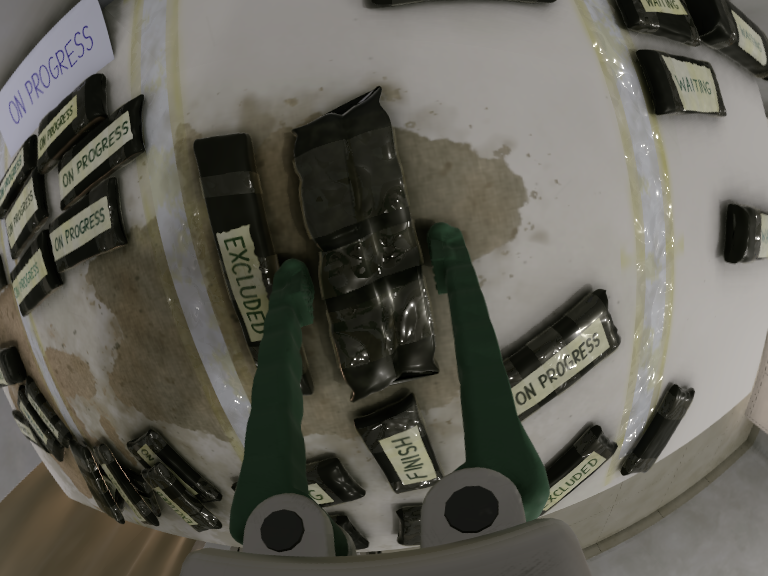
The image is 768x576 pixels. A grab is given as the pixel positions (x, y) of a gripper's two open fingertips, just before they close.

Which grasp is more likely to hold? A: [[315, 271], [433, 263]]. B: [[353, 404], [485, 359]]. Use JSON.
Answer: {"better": "A", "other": "slips"}

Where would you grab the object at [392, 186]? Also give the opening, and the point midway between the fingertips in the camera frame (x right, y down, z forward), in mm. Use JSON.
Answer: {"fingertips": [[305, 259], [434, 232]], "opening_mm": 73, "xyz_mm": [-8, -23, 170]}

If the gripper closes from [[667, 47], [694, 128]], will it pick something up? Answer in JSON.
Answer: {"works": true}

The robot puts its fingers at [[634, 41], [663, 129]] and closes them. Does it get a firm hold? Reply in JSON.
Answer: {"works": false, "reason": "off_balance"}

